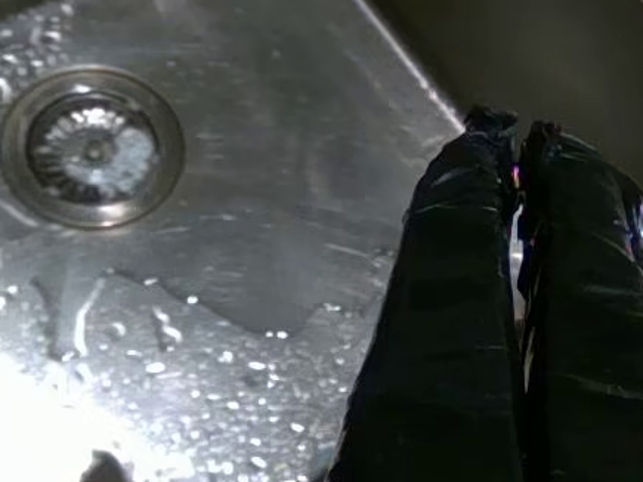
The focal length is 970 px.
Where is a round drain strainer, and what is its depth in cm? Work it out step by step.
Pixel: (93, 133)
Edge pixels: (0, 147), (182, 147)
Apparent span = 182 - 0 = 182 px
Actual span ≈ 11.2 cm
Depth = focal length * actual span / apparent span = 970 * 11.2 / 182 = 59.7 cm
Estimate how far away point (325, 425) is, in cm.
60.2
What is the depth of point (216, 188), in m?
0.638
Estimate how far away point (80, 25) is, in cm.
64.6
